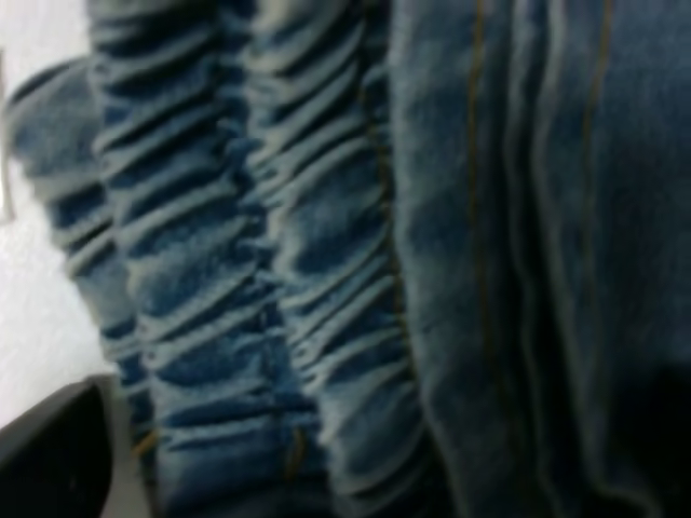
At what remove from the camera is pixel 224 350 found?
98mm

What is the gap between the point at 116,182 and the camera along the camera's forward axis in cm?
9.5

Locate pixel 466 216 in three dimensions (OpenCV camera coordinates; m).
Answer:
(0.017, -0.006, 0.094)

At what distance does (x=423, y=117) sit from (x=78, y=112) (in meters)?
0.049

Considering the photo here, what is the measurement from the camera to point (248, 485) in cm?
10.3

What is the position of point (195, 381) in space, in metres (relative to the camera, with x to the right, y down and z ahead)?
(-0.023, 0.018, 0.099)

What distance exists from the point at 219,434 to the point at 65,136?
4.9cm

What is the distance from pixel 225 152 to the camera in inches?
3.76

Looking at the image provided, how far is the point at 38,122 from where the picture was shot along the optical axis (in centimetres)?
9.6

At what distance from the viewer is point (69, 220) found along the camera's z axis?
0.324 ft

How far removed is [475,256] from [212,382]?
43 mm

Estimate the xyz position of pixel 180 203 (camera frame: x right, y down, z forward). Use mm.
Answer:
(-24, -8, 95)

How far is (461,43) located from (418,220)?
0.081 feet

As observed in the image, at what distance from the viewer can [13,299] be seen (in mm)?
111

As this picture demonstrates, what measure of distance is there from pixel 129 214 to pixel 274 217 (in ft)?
0.069

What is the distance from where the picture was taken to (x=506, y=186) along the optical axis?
0.313ft

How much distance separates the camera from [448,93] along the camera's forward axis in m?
0.091
